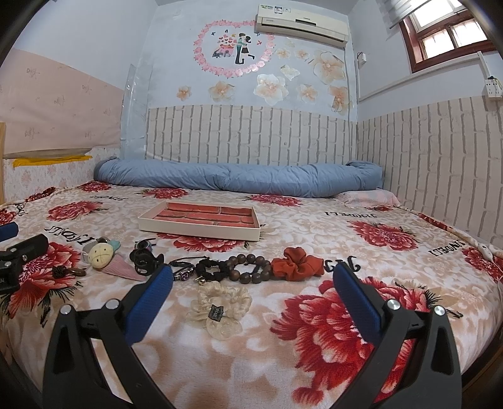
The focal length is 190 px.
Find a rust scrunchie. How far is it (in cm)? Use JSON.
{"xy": [297, 264], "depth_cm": 32.7}
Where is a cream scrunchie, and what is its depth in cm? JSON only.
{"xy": [220, 307], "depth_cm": 21.0}
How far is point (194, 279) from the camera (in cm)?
29.0
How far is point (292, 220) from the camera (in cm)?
65.6
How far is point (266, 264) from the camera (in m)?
0.356
